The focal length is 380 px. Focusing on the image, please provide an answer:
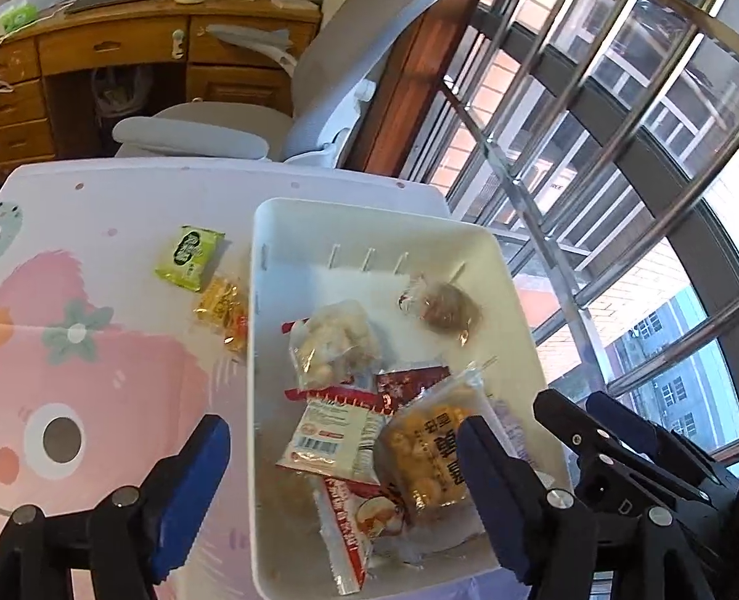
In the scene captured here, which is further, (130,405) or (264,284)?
(264,284)

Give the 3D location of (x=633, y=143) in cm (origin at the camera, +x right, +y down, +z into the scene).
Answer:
(31.7, -18.9, 34.2)

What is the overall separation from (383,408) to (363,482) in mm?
80

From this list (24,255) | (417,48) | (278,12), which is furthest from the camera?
(278,12)

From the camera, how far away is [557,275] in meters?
0.45

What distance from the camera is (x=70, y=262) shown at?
12.46 inches

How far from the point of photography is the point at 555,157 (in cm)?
110.0

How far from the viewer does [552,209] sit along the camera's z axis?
0.47 meters

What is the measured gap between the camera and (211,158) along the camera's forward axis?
464 mm

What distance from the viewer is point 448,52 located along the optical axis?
0.69m

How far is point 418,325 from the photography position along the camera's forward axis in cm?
40.4

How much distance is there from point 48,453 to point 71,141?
134.4cm

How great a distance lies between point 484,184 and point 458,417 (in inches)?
19.46

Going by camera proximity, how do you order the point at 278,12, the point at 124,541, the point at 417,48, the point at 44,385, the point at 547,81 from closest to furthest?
the point at 124,541 → the point at 44,385 → the point at 547,81 → the point at 417,48 → the point at 278,12

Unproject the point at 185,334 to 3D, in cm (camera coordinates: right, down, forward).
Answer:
(-16.9, 3.0, 32.0)

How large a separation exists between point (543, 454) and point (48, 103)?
1.48 m

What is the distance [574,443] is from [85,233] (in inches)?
19.10

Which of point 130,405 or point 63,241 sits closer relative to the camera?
point 130,405

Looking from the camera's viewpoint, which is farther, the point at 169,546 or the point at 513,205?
the point at 513,205

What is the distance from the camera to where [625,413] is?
0.19 meters

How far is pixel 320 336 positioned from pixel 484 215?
0.44 metres

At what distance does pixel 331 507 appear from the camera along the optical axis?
0.728 feet

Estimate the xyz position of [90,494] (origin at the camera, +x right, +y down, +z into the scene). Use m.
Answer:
(-0.223, 0.155, 0.213)
